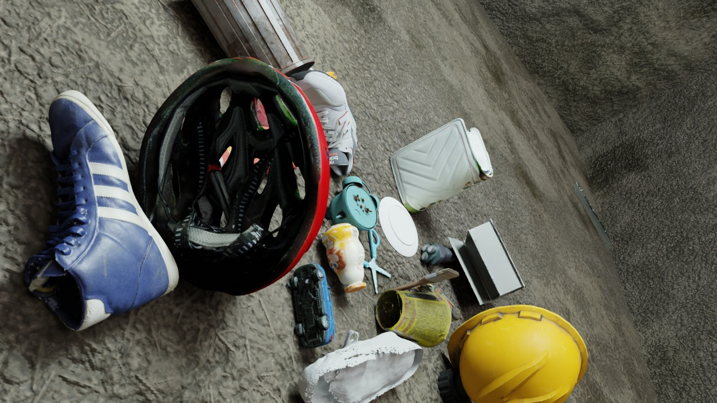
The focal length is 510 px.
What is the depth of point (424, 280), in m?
0.891
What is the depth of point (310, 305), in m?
0.720
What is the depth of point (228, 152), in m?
0.760
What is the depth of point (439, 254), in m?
1.110
